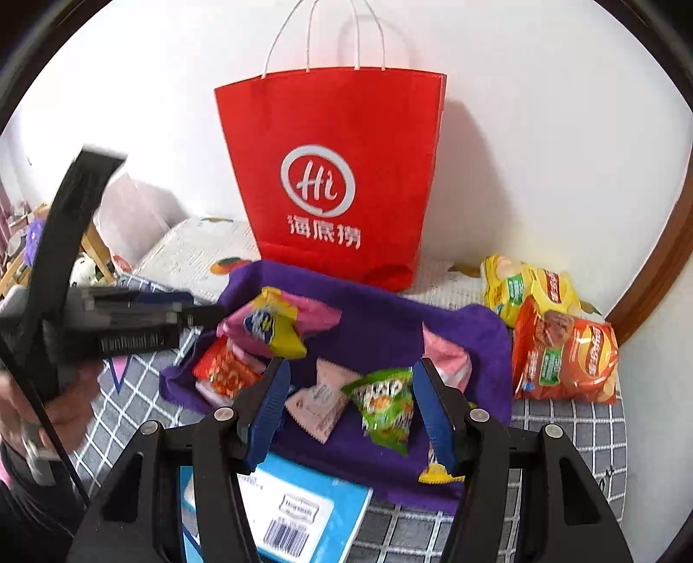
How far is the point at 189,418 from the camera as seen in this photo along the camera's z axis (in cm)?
23.3

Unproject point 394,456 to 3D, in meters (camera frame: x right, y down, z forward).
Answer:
(0.041, 0.154, 0.217)

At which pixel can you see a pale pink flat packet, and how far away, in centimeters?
(321, 399), 23.7 centimeters

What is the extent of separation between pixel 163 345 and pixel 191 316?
4.6 cm

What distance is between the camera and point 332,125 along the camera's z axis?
20.0cm

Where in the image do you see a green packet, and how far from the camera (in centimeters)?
(386, 403), 20.5 centimeters

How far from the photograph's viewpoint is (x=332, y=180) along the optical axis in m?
0.245

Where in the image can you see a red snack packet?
(225, 373)

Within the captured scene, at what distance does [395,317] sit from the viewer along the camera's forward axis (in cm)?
30.5

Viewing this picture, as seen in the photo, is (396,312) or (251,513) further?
(396,312)

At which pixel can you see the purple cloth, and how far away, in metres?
(381, 329), 0.306 metres

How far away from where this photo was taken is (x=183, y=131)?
13.80 inches

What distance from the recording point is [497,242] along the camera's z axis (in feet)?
1.204

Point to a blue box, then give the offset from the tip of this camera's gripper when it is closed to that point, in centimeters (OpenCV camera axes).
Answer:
[299,507], offset (-3.9, 11.6, 1.4)

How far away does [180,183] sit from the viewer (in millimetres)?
447

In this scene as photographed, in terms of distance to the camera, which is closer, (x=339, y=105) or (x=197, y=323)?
(x=197, y=323)

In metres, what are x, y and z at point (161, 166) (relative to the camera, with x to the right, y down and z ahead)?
(-0.416, -0.280, 0.421)

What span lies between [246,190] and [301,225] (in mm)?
83

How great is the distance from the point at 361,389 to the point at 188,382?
0.182 meters

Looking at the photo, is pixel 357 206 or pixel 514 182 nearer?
pixel 357 206

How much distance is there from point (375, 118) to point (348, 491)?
29.0 centimetres

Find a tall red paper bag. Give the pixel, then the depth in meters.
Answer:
(334, 173), 0.238 meters

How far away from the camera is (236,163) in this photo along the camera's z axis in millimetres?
261
